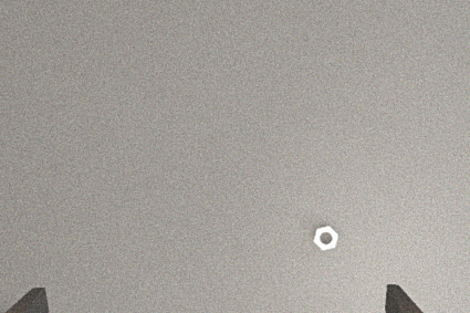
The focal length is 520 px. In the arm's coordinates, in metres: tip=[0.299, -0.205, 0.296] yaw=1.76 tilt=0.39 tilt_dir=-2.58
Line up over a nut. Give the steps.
Nut: at (329, 244)
Spot straight below the gripper: (295, 213)
Gap right in the picture ≈ 0.026 m
Gap up in the picture ≈ -0.023 m
Picture right, in the arm's axes = (cos(yaw), sin(yaw)) = (cos(1.76), sin(1.76)) = (-0.188, 0.982)
Picture up, in the arm's axes = (-sin(yaw), cos(yaw)) = (-0.982, -0.188)
Move = gap right × picture right + gap up × picture up = 0.026 × (-0.188, 0.982) + (-0.023) × (-0.982, -0.188) = (0.018, 0.030) m
Target = tip + move = (0.299, -0.205) + (0.018, 0.030) = (0.317, -0.175) m
Length of the move = √(0.018² + 0.030²) = 0.035 m
Lined up before moving (within 0.02 m)? 0.035 ≥ 0.02, so no
